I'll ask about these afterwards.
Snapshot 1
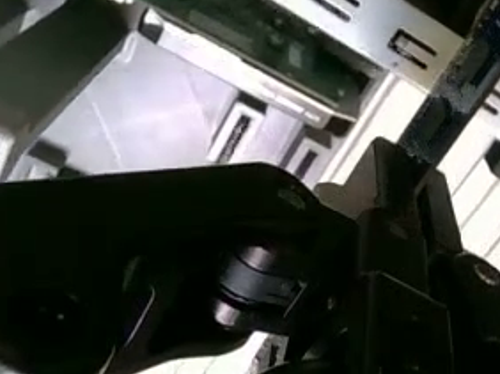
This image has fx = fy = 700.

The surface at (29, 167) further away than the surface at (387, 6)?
Yes.

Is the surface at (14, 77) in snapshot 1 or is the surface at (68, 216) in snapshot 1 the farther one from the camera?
That's the surface at (14, 77) in snapshot 1.

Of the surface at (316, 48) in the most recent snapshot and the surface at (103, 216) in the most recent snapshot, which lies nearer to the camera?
That's the surface at (103, 216) in the most recent snapshot.

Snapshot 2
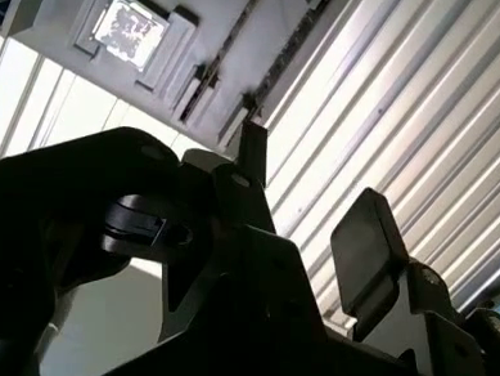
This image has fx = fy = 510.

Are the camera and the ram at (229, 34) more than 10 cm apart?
Yes.

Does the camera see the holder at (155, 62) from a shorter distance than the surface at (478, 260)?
Yes.

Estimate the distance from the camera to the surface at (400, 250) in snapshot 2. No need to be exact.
About 13 cm.

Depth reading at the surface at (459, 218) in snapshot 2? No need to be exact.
It's roughly 40 cm from the lens.

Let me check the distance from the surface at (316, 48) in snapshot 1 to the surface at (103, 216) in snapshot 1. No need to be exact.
Roughly 23 cm.

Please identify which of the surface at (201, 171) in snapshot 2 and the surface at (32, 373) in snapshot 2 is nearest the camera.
Pretty sure it's the surface at (32, 373) in snapshot 2.

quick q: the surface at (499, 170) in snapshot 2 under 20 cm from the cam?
No.

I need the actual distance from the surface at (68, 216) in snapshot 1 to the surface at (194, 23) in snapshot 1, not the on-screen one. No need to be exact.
Close to 19 cm.

